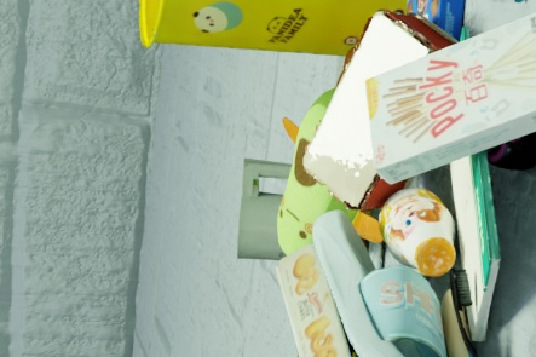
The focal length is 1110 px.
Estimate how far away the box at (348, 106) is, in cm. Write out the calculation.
Edge pixels: (423, 19), (338, 198)
Actual span ≈ 17.6 cm
Span in the image = √((423 - 338)² + (198 - 19)²) = 198 px
Depth = focal length · actual span / span in the image = 1110 · 17.6 / 198 = 98.7 cm
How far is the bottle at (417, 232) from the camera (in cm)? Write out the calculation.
Edge pixels: (426, 189), (426, 277)
Actual span ≈ 7.7 cm
Span in the image = 277 - 189 = 88 px
Depth = focal length · actual span / span in the image = 1110 · 7.7 / 88 = 97.1 cm
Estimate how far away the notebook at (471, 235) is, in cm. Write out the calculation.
Edge pixels: (467, 157), (485, 340)
Actual span ≈ 14.8 cm
Span in the image = √((485 - 467)² + (340 - 157)²) = 184 px
Depth = focal length · actual span / span in the image = 1110 · 14.8 / 184 = 89.3 cm
